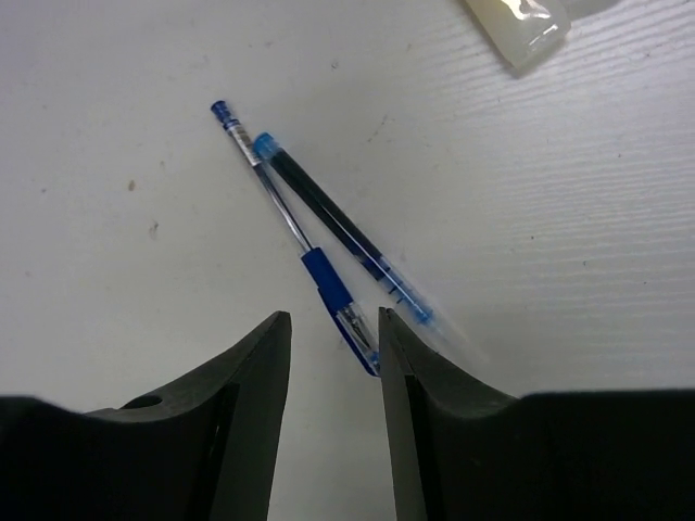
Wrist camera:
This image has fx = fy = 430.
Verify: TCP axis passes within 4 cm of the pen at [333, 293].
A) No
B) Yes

B)

